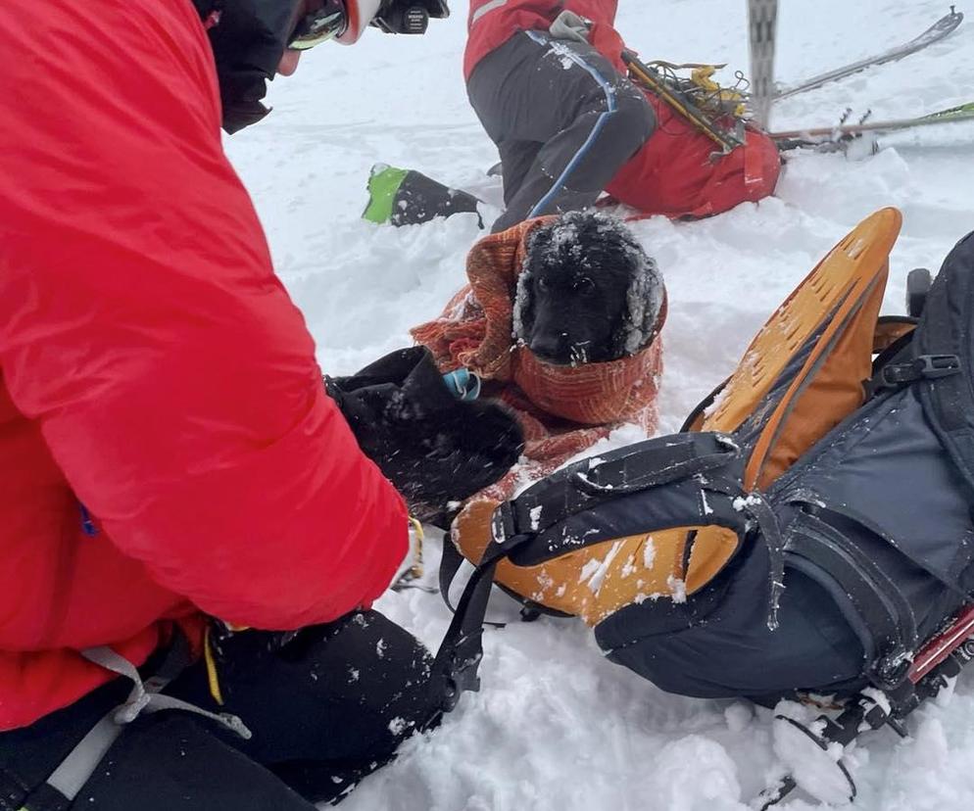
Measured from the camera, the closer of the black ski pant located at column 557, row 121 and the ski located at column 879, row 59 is the black ski pant.
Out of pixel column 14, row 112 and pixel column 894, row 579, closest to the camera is pixel column 14, row 112.
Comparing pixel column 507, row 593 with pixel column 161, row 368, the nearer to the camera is pixel column 161, row 368.
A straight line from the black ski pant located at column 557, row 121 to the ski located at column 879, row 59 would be 191 centimeters long.
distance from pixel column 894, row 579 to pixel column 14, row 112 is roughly 144 centimeters
